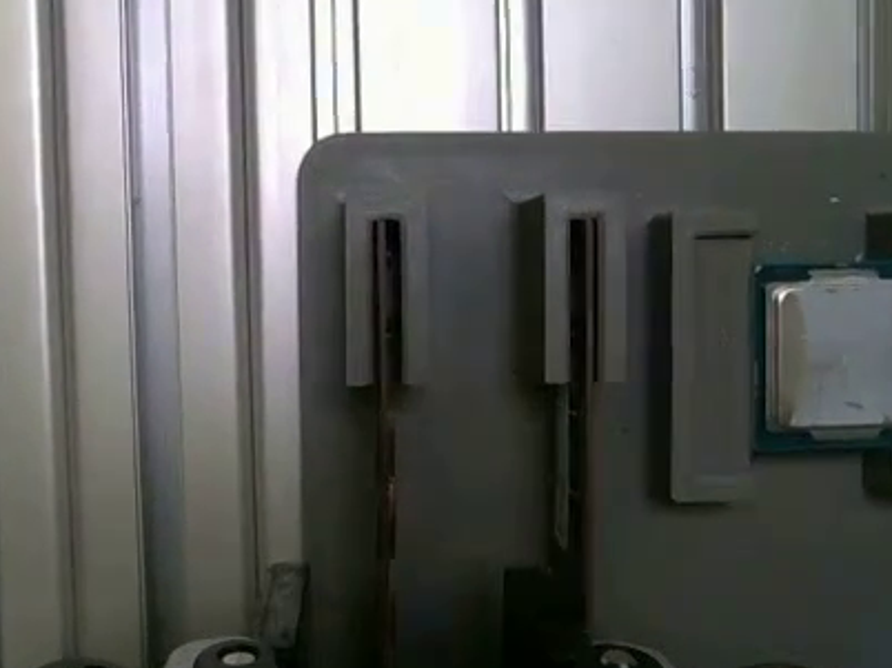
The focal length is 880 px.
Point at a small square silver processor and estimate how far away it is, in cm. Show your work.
Position in the image: (846, 334)
Edges: (846, 271), (846, 438)
Size in the image = 438 - 271 = 167 px
Physical size ~ 3.3 cm
Depth = focal length * physical size / size in the image = 880 * 3.3 / 167 = 17.4 cm
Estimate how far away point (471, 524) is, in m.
0.180
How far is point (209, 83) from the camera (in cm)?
18.3
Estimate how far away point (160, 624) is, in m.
0.188
